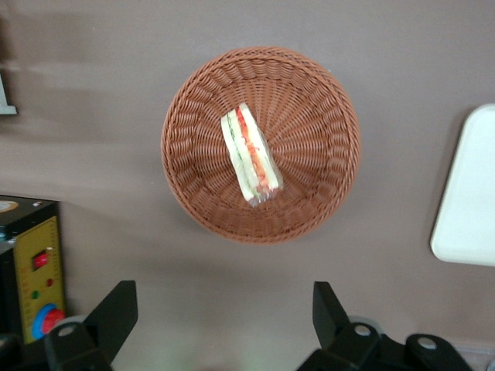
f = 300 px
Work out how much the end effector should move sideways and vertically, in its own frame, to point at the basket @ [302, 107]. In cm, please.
right: 9.5 centimetres; up: 12.7 centimetres
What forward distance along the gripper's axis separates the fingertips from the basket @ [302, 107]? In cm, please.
32.4 centimetres
